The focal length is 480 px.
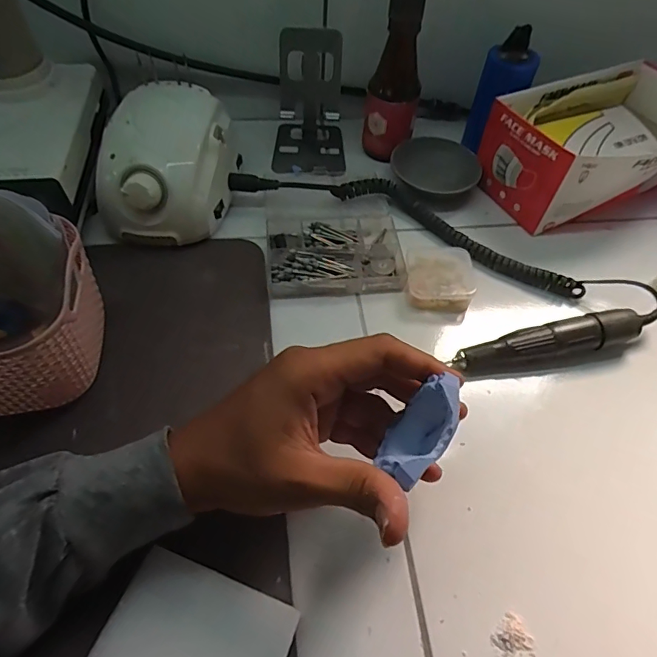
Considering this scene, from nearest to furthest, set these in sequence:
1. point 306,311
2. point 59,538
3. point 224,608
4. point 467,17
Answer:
point 59,538 < point 224,608 < point 306,311 < point 467,17

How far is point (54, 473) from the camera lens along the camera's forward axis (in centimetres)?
25.0

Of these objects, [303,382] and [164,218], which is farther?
[164,218]

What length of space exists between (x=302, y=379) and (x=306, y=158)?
34.4cm

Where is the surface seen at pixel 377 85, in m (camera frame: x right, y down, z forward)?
(0.048, -0.235, 0.467)

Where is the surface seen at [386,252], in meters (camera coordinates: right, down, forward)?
(0.053, -0.069, 0.437)

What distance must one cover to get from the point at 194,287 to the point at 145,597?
0.772 feet

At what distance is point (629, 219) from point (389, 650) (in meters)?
0.454

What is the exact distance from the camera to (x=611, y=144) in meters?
0.485

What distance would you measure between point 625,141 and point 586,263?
0.446 ft

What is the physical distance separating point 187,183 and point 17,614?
30.7cm

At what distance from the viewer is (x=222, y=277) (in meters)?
0.416

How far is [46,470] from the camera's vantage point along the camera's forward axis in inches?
9.94

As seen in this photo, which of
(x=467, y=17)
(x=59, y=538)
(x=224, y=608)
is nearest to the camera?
(x=59, y=538)

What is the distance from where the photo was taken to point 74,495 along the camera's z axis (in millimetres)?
236

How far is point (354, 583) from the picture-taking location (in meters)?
0.285

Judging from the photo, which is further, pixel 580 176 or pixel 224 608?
pixel 580 176

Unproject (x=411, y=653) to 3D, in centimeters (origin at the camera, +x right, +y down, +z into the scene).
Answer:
(4.6, 17.9, 26.6)

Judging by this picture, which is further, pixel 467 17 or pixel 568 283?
pixel 467 17

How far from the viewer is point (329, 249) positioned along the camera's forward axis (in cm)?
42.3

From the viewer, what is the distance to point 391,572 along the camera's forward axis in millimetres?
289

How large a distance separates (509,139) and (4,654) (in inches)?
19.99

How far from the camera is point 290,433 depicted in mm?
245
